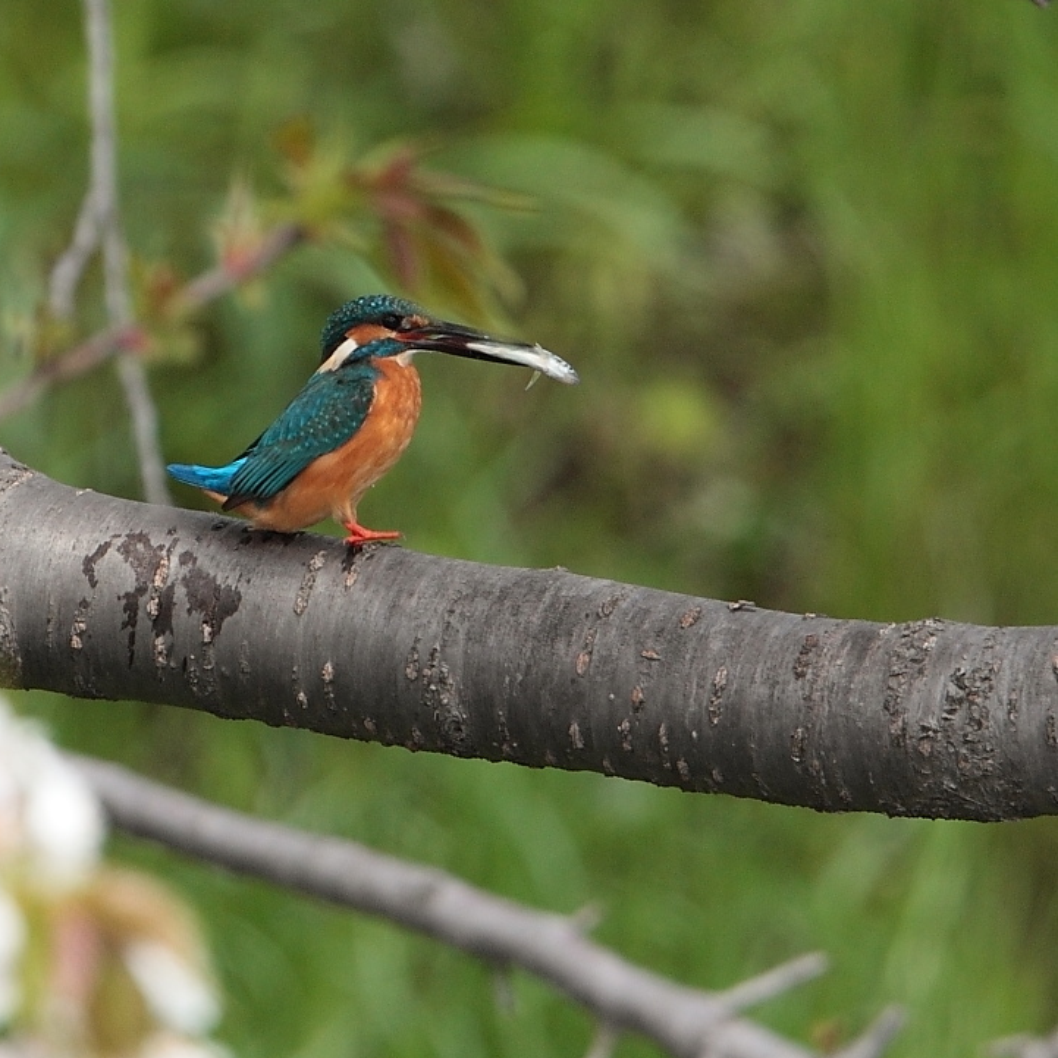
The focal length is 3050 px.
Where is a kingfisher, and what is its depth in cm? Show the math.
Pixel: (352, 418)
Edges: (222, 508), (470, 327)
Size in the image = √((470 - 222)² + (508 - 327)²) = 307 px
True size ≈ 10.0 cm
Distance from the camera = focal length · true size / size in the image = 3050 · 10.0 / 307 = 99.3 cm
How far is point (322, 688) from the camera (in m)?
0.86
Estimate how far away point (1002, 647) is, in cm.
81.6
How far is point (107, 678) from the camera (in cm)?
87.6
